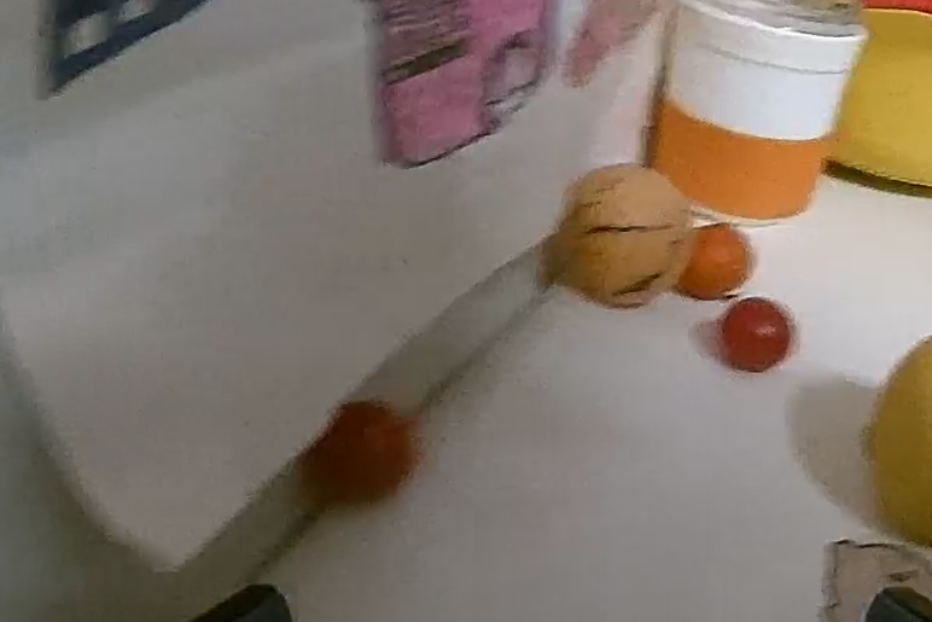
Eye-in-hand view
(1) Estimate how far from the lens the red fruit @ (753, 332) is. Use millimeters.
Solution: About 288 millimeters.
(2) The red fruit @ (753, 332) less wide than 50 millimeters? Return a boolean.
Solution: True
